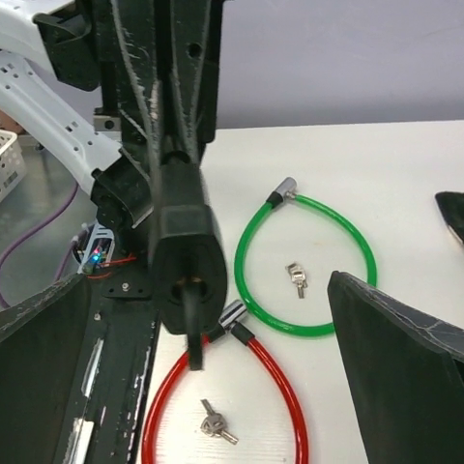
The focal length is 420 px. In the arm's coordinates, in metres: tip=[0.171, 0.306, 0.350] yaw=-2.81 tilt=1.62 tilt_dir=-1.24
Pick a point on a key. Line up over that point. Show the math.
Key: at (214, 425)
Going straight down, the gripper lands at: (208, 280)
Offset right in the image ~ -0.028 m
Offset up in the image ~ 0.055 m (as if seen from straight overhead; perspective puts the point's pixel below the landing spot)
Image right, in the arm's axes = (cos(yaw), sin(yaw)) = (cos(-2.81), sin(-2.81)) = (-0.946, -0.326)
Image up, in the arm's axes = (-sin(yaw), cos(yaw)) = (0.326, -0.946)
Move = offset right * image right + offset up * image up = -0.028 * (-0.946, -0.326) + 0.055 * (0.326, -0.946) = (0.044, -0.043) m
Target = tip + move = (0.171, 0.306) + (0.044, -0.043) = (0.215, 0.263) m
Distance to move = sqrt(0.044**2 + (-0.043)**2) = 0.062 m
Lined up to begin with (within 0.02 m)? 0.062 >= 0.02, so no
